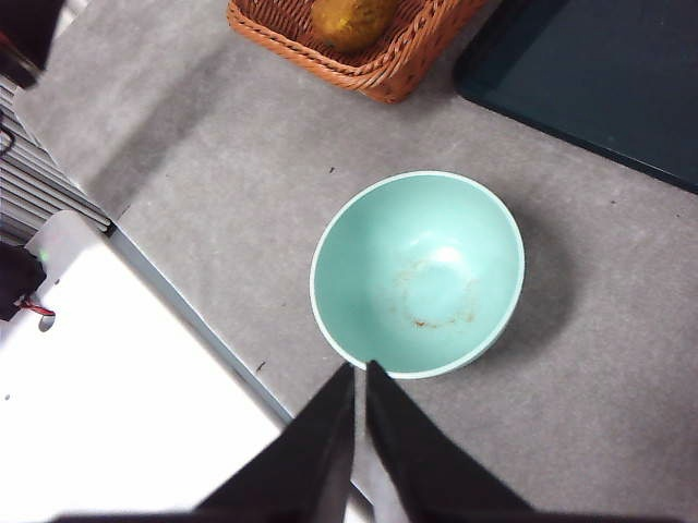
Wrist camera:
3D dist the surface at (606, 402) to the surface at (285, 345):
7.8 inches.
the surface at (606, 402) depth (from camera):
10.1 inches.
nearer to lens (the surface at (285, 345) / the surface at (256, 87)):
The surface at (285, 345).
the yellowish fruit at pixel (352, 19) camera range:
14.6 inches.
